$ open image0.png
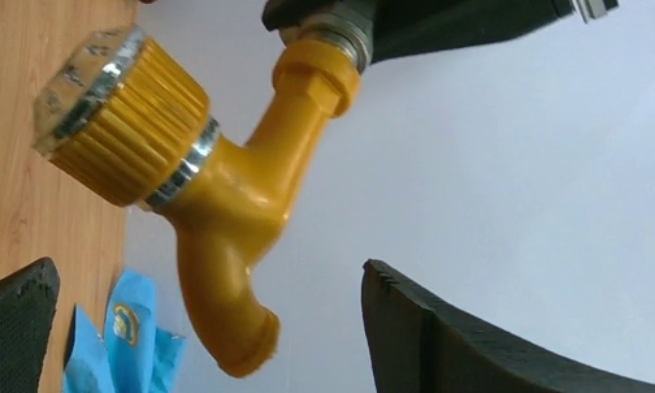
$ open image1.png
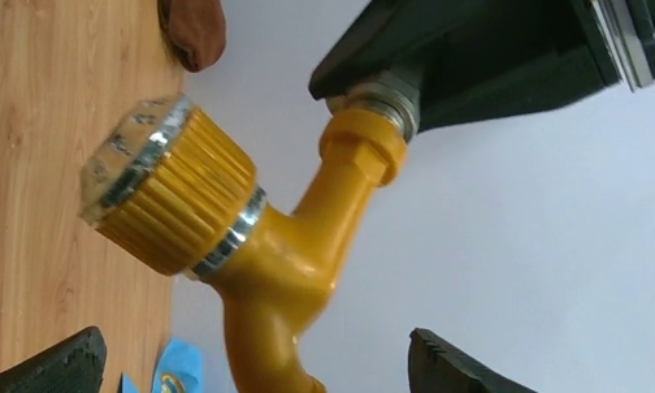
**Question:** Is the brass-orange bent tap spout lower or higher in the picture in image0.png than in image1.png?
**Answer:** higher

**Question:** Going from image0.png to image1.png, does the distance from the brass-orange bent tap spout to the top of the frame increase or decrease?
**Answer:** increase

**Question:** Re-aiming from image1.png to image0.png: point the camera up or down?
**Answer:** down

